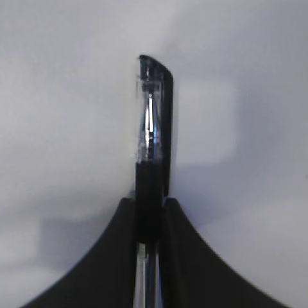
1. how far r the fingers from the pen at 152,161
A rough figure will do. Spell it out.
Two centimetres.
